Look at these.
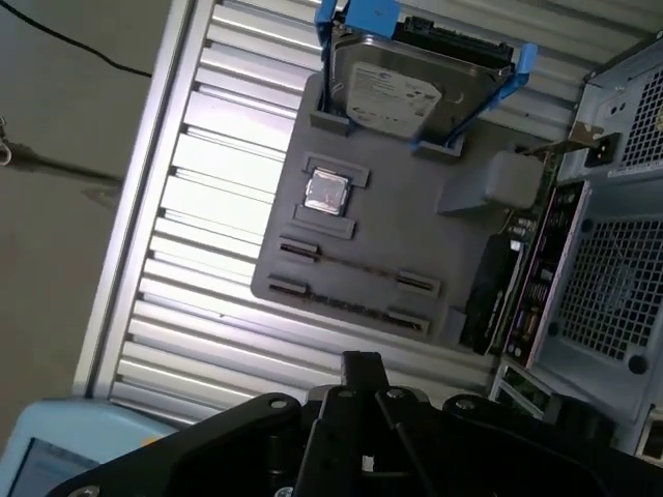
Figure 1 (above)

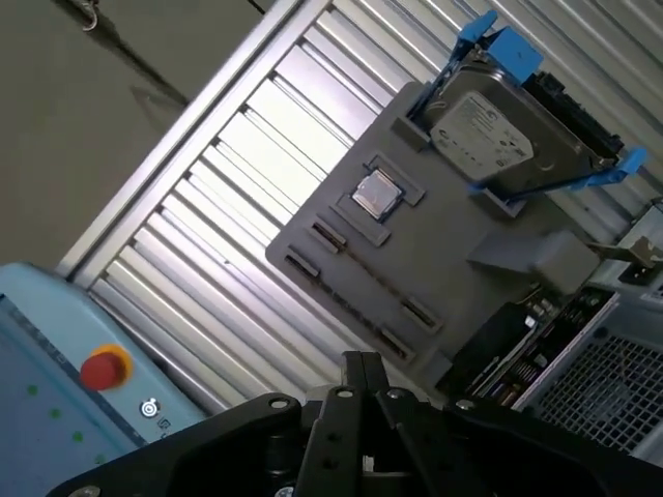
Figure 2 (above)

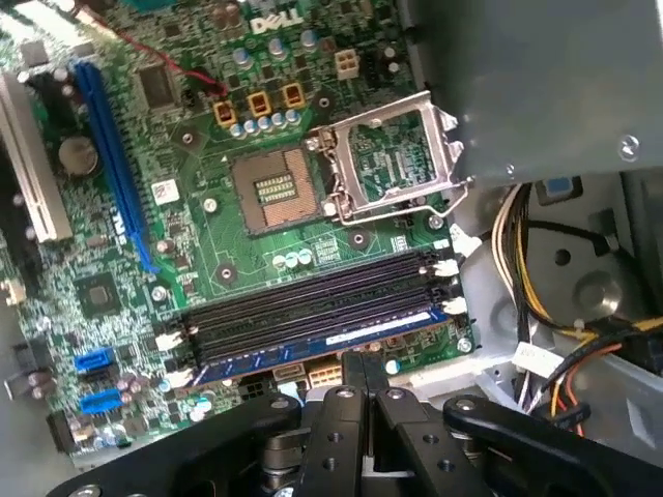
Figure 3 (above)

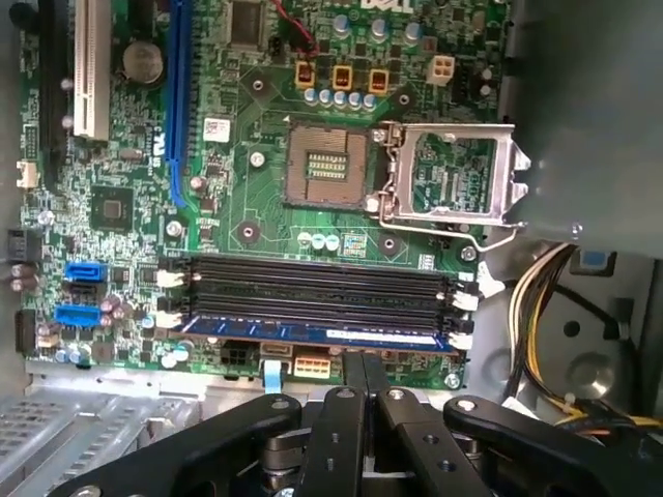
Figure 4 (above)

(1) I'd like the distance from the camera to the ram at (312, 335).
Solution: 19.6 cm
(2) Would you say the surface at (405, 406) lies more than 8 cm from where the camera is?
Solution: yep
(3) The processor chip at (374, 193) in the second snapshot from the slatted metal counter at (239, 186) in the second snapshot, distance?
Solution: 12.1 cm
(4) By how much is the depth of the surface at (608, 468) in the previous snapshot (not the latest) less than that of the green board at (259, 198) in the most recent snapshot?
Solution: 13.2 cm
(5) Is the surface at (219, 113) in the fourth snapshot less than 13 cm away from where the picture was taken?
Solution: nope
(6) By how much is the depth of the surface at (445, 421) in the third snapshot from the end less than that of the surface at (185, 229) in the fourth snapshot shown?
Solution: 10.7 cm
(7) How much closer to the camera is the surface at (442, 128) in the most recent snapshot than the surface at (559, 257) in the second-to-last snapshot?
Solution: 3.9 cm
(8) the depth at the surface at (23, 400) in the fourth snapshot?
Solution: 21.7 cm
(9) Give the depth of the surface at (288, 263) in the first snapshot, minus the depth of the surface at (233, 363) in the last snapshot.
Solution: 14.5 cm
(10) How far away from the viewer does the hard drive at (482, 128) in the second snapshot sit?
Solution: 27.4 cm
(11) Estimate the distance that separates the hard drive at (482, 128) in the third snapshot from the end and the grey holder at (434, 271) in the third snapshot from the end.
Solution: 13.8 cm
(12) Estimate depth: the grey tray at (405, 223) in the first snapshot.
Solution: 36.6 cm
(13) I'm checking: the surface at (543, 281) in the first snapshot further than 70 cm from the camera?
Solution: nope
